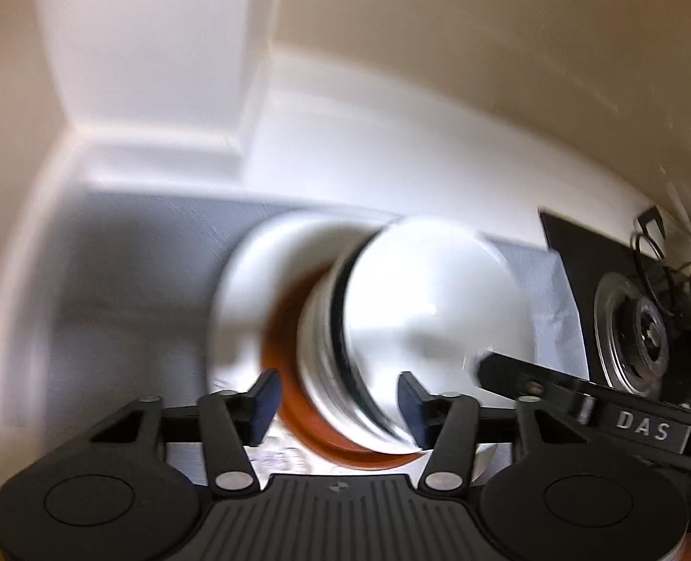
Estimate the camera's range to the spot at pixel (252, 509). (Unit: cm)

5

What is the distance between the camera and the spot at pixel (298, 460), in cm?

19

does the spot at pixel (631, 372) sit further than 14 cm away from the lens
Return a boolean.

True

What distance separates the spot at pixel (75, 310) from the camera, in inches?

8

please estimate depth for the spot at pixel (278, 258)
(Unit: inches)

10

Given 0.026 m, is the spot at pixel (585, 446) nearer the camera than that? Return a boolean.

False

